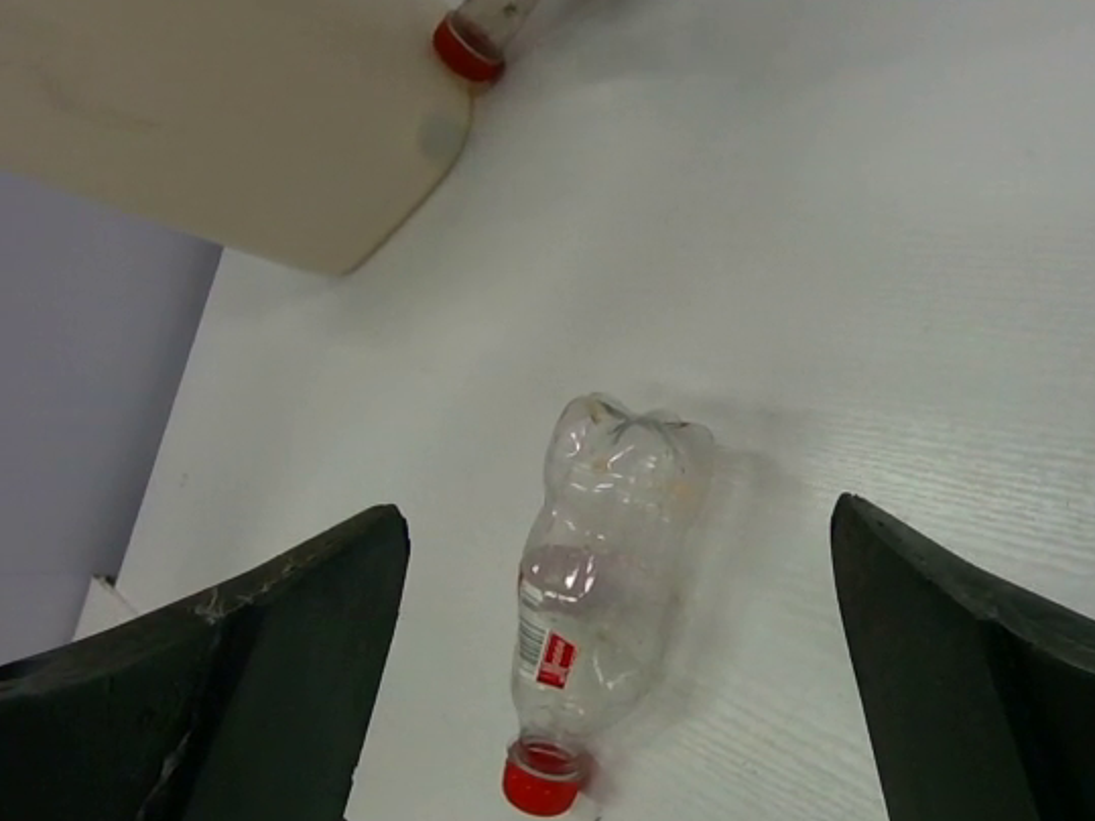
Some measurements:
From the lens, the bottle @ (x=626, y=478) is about 27.8 centimetres away.
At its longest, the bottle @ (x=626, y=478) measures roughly 15.2 centimetres.
